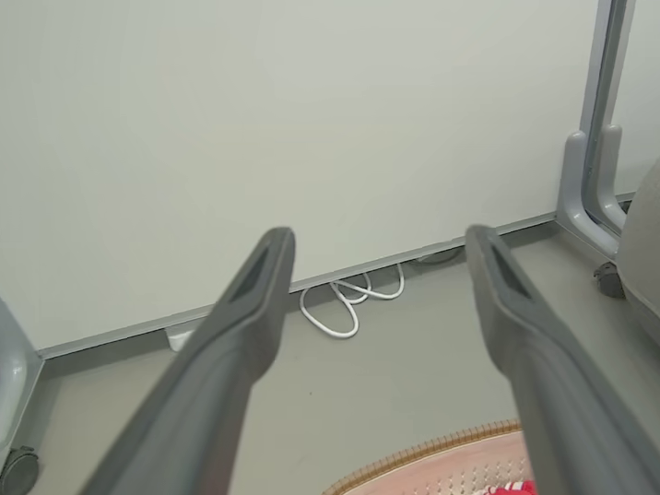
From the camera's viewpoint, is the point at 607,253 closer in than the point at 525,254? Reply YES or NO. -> YES
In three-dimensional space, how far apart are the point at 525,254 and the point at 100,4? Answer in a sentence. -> The distance is about 79.6 cm.
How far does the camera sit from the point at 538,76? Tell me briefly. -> Roughly 67.0 cm.
